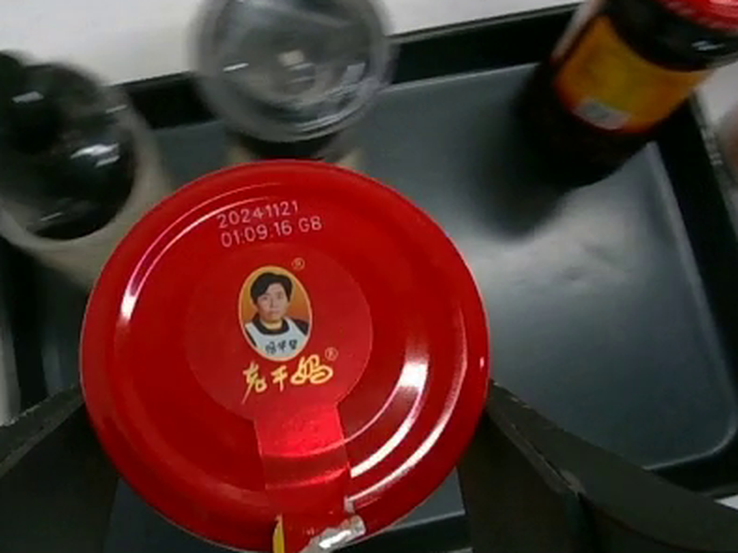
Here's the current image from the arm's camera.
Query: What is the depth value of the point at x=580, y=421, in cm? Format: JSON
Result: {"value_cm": 34.5}
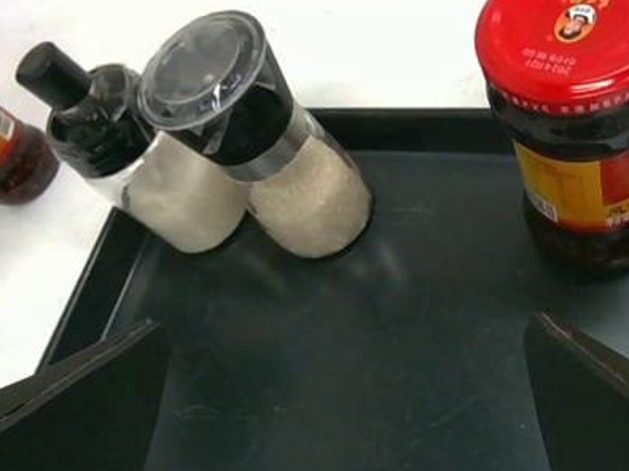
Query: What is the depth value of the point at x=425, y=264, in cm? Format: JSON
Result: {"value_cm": 32.8}
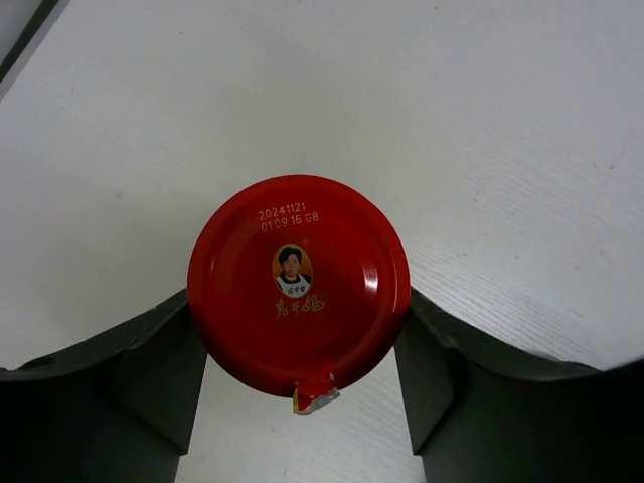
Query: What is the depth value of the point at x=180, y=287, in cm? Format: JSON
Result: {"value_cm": 24.7}
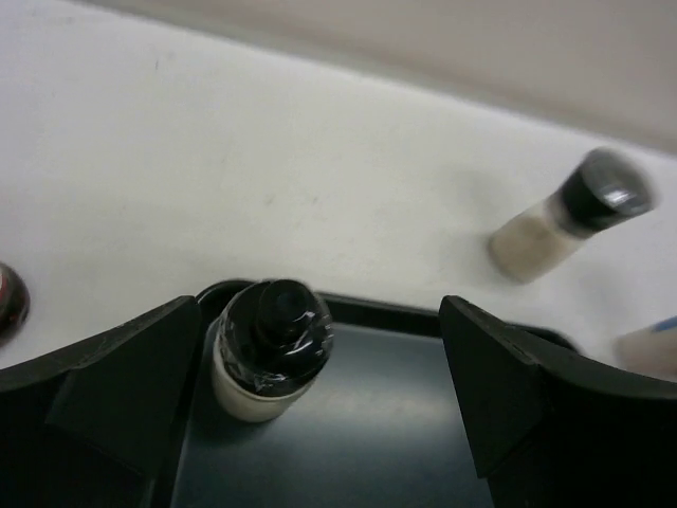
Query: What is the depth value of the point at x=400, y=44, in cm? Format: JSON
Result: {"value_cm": 49.4}
